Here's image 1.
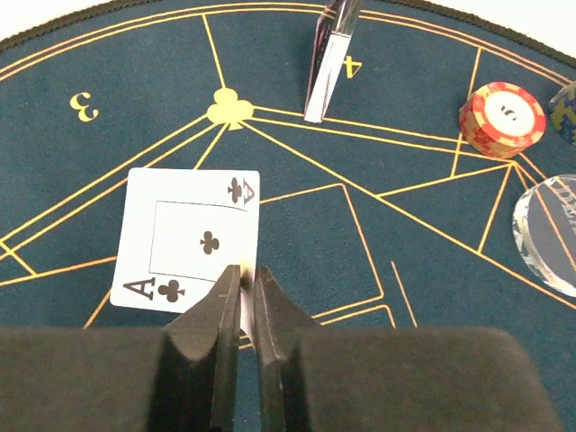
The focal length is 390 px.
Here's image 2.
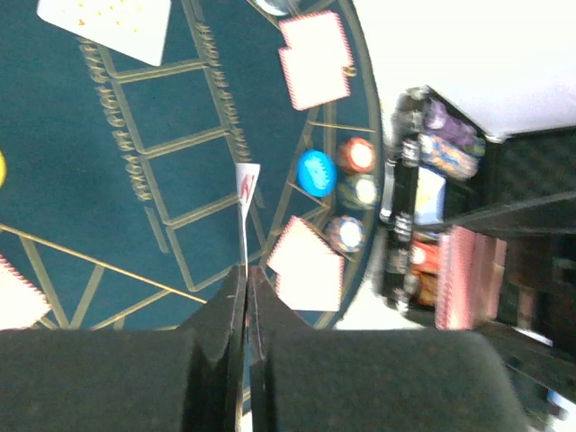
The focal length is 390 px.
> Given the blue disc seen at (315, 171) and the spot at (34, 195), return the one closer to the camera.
the spot at (34, 195)
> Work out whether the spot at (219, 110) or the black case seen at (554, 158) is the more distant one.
The black case seen at (554, 158) is the farther one.
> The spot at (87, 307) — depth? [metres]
About 0.281 meters from the camera.
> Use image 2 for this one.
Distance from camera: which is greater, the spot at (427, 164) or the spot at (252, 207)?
I think the spot at (427, 164).
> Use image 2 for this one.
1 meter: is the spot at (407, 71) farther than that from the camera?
no
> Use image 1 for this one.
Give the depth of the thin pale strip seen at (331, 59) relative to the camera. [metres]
Estimated at 0.188 meters.
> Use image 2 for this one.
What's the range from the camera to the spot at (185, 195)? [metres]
That's 0.336 meters.
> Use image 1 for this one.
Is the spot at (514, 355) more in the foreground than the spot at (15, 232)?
yes
